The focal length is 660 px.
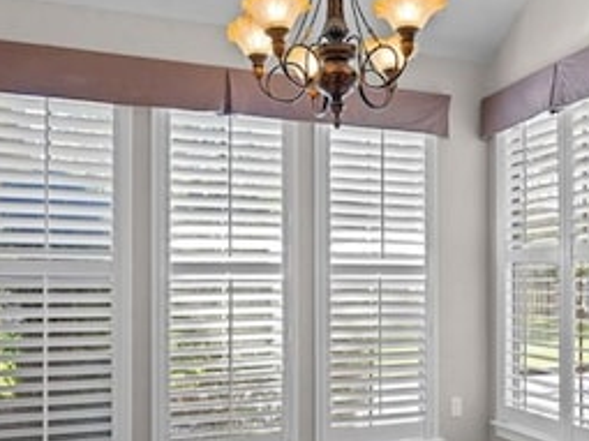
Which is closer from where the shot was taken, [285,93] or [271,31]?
[271,31]

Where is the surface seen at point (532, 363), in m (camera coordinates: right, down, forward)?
(1.44, 0.87, 3.85)

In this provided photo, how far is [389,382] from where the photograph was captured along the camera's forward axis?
13.1ft

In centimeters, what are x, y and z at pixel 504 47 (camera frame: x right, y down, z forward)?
(135, -108, 430)

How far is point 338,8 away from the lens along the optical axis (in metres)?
2.26

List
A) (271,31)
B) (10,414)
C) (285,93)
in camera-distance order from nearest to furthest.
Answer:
(271,31) → (10,414) → (285,93)

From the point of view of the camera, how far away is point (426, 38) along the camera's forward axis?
4.20 meters

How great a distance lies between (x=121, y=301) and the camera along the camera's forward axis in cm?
352

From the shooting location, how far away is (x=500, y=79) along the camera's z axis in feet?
14.1

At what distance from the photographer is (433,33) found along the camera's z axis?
4.20 m

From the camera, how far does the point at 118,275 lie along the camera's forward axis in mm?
3531

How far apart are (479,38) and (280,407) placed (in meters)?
2.61

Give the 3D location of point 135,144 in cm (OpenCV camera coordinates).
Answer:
(-84, -39, 365)

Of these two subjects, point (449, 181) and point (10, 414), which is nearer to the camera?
point (10, 414)

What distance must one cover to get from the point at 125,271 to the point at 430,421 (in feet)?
6.88

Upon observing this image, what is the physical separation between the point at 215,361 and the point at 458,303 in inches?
64.5

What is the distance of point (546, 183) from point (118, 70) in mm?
2451

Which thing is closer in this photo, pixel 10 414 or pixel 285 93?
pixel 10 414

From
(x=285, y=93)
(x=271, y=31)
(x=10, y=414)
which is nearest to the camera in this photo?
(x=271, y=31)

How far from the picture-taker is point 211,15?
384 centimetres

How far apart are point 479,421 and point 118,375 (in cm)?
233

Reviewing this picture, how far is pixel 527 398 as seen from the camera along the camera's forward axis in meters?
3.88

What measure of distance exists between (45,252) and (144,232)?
1.66 ft
